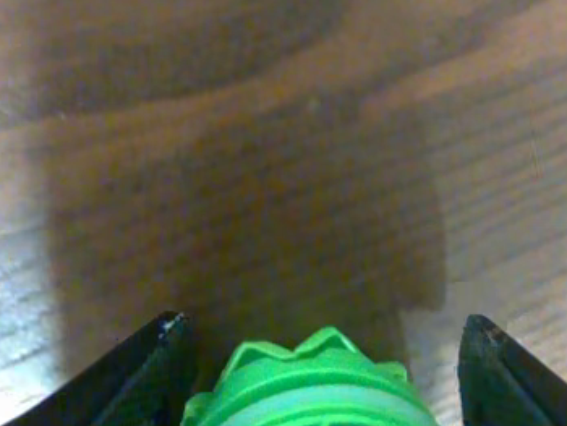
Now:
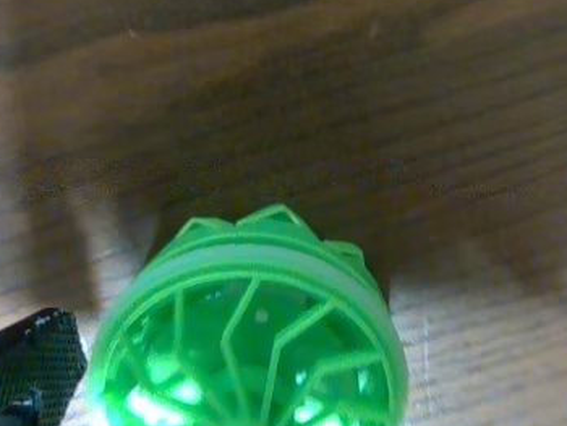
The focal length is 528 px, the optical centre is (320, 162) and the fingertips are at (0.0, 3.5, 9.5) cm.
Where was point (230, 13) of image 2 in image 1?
[166, 92]
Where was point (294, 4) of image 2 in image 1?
[230, 81]
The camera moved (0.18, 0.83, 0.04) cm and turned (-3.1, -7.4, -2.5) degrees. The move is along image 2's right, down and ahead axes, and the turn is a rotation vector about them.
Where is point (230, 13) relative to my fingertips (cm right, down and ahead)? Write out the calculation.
Match in image 1: (166, 92)
Lens distortion: small
Without the rotation = (166, 92) rotated by (3.1, 7.4, 2.5) degrees = (240, 60)
Disparity in y = 60 - 13 = 47 px
Pixels from centre = 60 - 162 = -102 px
Depth = (focal length × move down - pixels from centre × move ahead) / disparity = (528 × 0.83 - (-102) × 0.04) / 47 = (438.24 - (-4.08)) / 47 = 442.32 / 47 = 9.4 cm
Right of the camera = (x - centre x) × depth / focal length = (230 - 320) × 9.4 / 528 = -1.6 cm
Down from the camera = (y - centre y) × depth / focal length = (13 - 162) × 9.4 / 528 = -2.7 cm
From the fingertips = (right, down, depth) - fingertips = (-1.6, -2.7, 9.4) - (0.0, 3.5, 9.5) = (-1.6, -6.2, -0.1) cm
Between the fingers? no
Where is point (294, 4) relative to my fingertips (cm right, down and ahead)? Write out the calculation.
Match in image 1: (230, 81)
Lens distortion: small
Without the rotation = (230, 81) rotated by (3.1, 7.4, 2.5) degrees = (303, 50)
Disparity in y = 50 - 4 = 46 px
Pixels from centre = 50 - 162 = -112 px
Depth = (focal length × move down - pixels from centre × move ahead) / disparity = (528 × 0.83 - (-112) × 0.04) / 46 = (438.24 - (-4.48)) / 46 = 442.72 / 46 = 9.6 cm
Right of the camera = (x - centre x) × depth / focal length = (294 - 320) × 9.6 / 528 = -0.5 cm
Down from the camera = (y - centre y) × depth / focal length = (4 - 162) × 9.6 / 528 = -2.9 cm
From the fingertips = (right, down, depth) - fingertips = (-0.5, -2.9, 9.6) - (0.0, 3.5, 9.5) = (-0.5, -6.4, 0.1) cm
Between the fingers? no
